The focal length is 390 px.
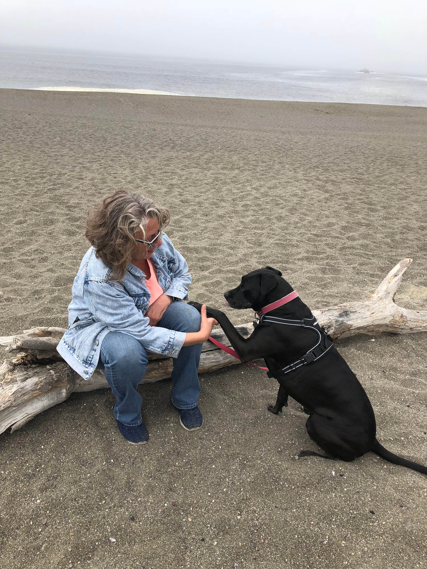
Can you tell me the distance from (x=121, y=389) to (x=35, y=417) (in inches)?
31.2

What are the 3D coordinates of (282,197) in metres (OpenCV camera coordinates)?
(1.30, -1.64, 7.34)

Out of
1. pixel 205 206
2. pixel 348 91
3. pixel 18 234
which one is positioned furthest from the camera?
pixel 348 91

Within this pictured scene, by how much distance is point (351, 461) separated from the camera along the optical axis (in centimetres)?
243

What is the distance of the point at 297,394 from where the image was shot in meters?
2.46

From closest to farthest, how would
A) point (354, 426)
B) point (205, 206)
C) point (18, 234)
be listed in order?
point (354, 426), point (18, 234), point (205, 206)

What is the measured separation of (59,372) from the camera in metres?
2.59

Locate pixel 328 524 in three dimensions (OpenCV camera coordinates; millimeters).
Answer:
(614, 1283, 2072)

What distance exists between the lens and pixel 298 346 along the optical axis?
2.44 meters

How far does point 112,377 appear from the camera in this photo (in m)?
2.24

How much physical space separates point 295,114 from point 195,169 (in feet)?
39.7

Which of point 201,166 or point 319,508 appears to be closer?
point 319,508

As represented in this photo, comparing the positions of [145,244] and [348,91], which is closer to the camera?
[145,244]

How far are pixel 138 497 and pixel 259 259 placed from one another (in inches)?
133

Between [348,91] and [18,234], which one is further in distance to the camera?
[348,91]

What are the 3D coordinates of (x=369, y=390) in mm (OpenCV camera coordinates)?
(1214, 827, 3020)

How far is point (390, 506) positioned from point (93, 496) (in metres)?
1.66

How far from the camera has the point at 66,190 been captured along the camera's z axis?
23.1 ft

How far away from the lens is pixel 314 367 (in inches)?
94.6

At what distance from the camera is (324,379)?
2.37 m

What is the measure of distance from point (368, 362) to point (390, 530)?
150cm

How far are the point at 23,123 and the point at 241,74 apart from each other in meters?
70.9

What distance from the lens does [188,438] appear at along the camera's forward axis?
8.45 feet
